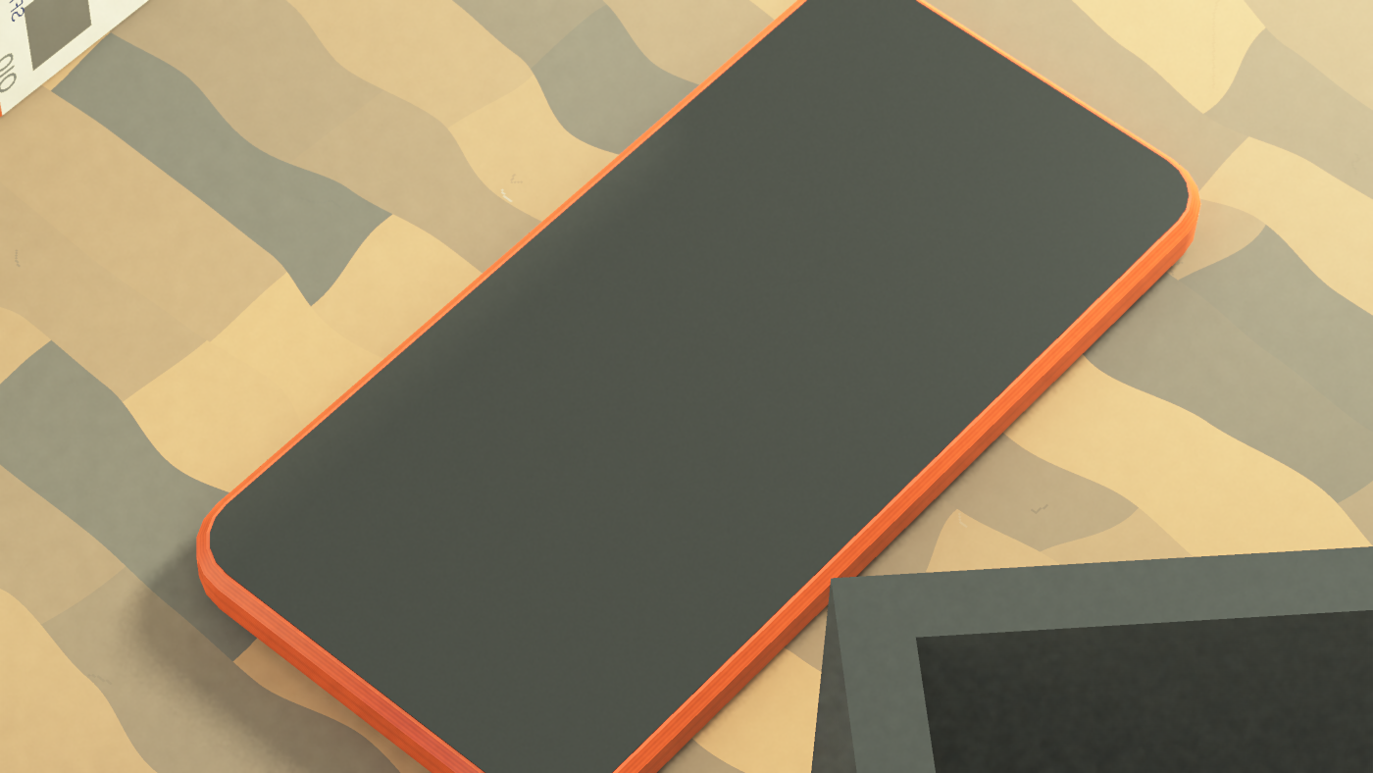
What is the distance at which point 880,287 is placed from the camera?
0.598m

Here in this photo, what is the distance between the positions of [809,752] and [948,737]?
6.1 cm

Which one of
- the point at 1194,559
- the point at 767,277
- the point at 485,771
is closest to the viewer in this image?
the point at 1194,559

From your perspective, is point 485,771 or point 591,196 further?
point 591,196

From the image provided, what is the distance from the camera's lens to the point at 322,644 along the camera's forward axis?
55.7 cm

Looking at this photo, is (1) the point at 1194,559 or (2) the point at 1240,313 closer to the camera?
(1) the point at 1194,559

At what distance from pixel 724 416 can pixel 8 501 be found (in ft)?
0.342

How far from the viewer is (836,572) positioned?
56.8cm

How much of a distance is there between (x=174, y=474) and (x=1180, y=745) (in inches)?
6.32

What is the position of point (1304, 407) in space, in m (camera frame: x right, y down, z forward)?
(0.092, 0.003, 0.597)

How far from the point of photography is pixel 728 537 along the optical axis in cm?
57.0

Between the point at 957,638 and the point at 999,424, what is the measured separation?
0.359ft

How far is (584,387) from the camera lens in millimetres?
585

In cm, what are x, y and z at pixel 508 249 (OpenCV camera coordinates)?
(-2.7, -2.1, 61.1)

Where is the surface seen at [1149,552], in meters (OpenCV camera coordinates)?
(0.067, 0.024, 0.580)

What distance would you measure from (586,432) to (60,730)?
0.086 metres

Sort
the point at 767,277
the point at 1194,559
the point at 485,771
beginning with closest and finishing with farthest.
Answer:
the point at 1194,559
the point at 485,771
the point at 767,277

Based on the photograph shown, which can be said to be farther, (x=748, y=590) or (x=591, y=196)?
(x=591, y=196)

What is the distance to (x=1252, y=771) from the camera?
51.3cm

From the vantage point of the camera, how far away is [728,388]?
1.922ft

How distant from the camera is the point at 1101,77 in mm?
635

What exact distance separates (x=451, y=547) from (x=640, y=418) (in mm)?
35

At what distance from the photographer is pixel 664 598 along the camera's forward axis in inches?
22.18
